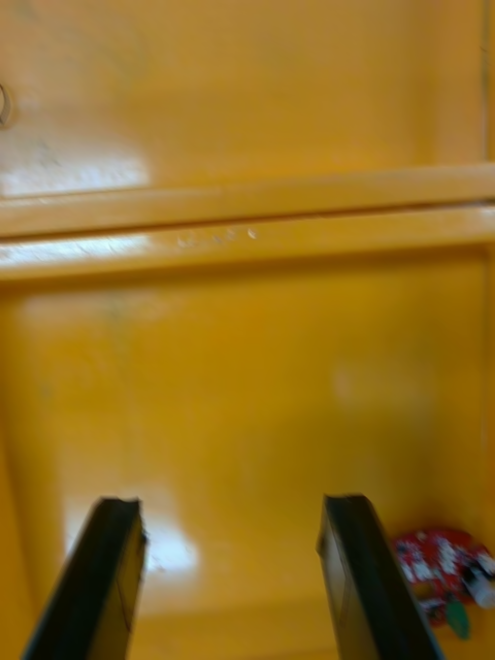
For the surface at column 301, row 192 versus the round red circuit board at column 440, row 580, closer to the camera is the surface at column 301, row 192.
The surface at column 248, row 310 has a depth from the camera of 23.7cm.
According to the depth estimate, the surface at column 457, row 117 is 22.7cm from the camera.
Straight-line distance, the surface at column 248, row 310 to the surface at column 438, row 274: 11.6cm.
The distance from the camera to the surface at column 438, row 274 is 24.0cm.
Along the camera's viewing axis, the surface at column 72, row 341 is 23.5cm out.
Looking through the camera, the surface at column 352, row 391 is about 24.8cm away.
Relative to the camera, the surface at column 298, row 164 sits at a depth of 22.7cm.
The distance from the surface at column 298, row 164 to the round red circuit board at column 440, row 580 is 27.9cm.
